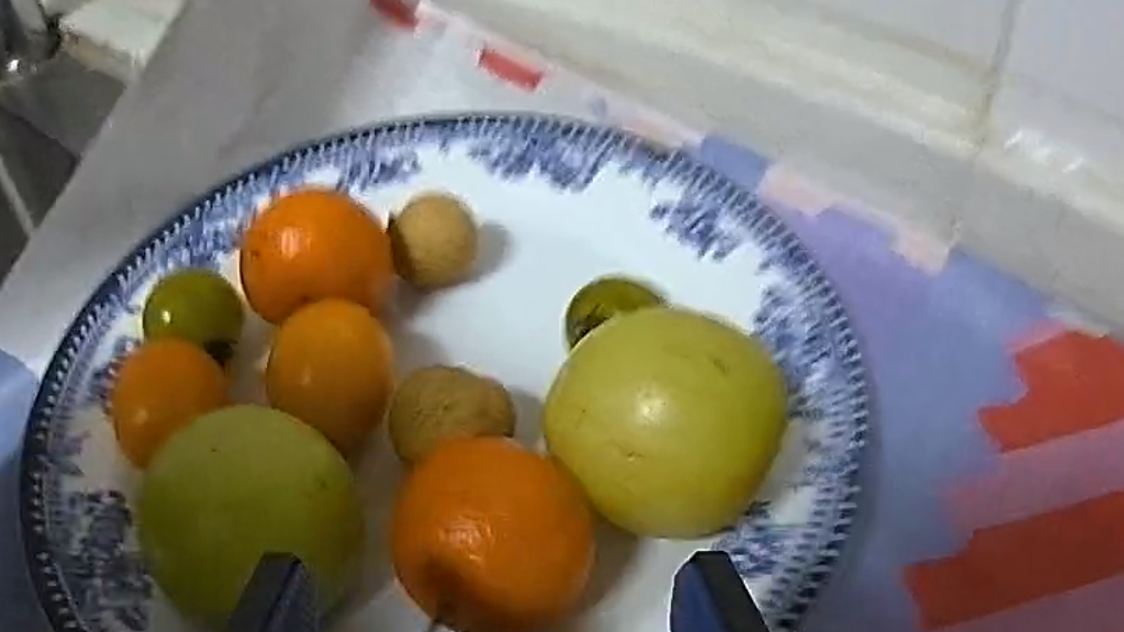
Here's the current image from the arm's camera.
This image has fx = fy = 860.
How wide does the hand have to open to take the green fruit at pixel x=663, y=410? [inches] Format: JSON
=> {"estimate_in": 2}
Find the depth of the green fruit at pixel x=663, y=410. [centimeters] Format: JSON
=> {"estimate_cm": 16}
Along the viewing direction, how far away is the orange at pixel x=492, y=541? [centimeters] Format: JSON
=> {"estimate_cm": 15}
